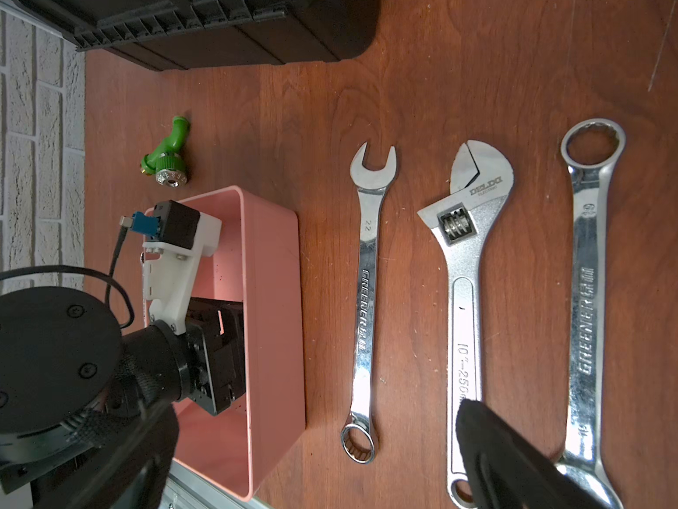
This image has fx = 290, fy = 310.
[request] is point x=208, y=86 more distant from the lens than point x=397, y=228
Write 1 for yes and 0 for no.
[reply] 1
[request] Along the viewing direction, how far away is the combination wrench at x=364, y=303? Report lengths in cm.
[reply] 25.8 centimetres or so.
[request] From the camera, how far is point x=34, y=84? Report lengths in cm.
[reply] 57.0 centimetres, roughly.
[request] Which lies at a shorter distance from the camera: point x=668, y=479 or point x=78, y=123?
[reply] Point x=668, y=479 is closer.
